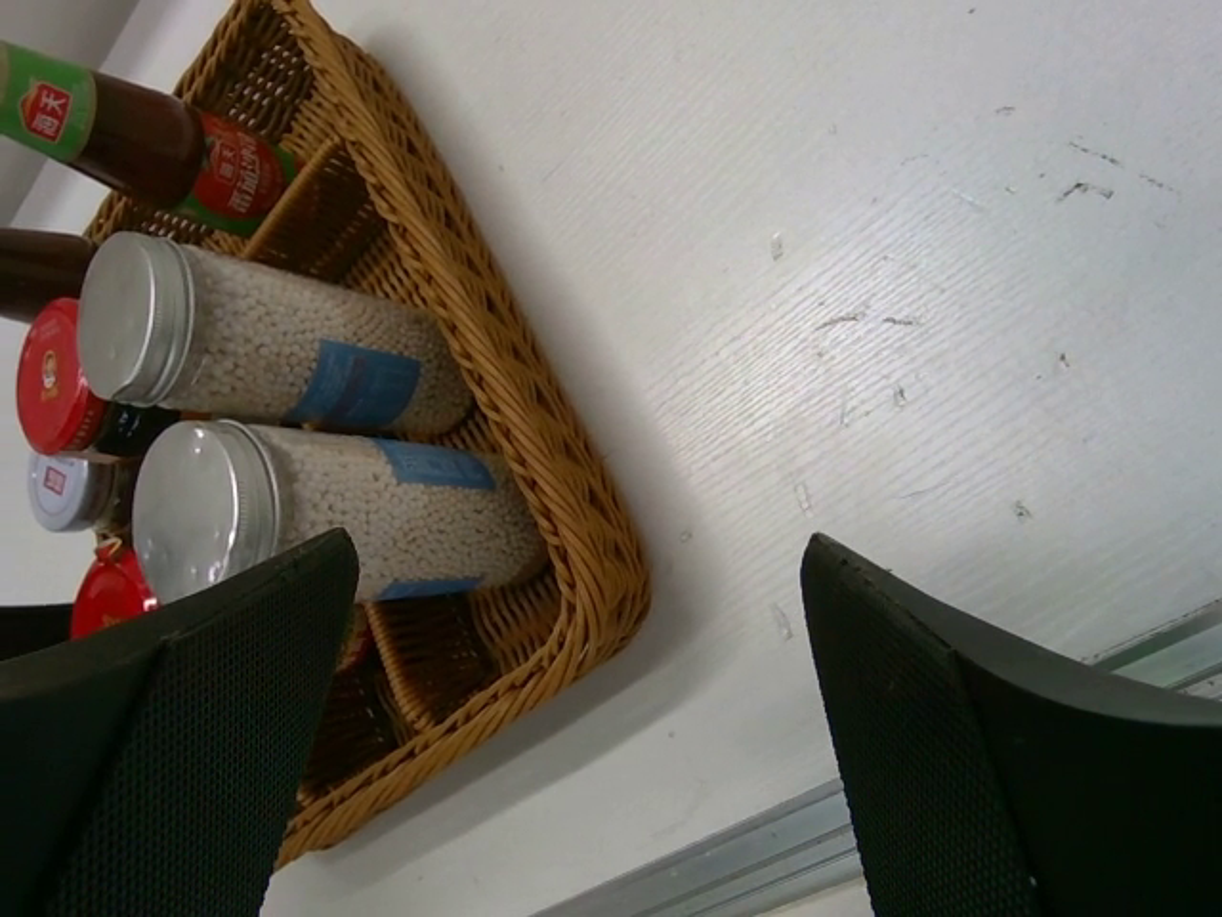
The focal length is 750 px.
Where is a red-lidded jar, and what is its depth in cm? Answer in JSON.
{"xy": [65, 419], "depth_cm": 29.5}
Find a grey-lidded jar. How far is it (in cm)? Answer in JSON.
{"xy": [188, 329], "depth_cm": 24.1}
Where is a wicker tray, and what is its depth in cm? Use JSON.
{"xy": [401, 218], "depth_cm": 31.5}
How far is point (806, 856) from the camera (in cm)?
27.5
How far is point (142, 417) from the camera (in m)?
0.310
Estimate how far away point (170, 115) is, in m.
0.341
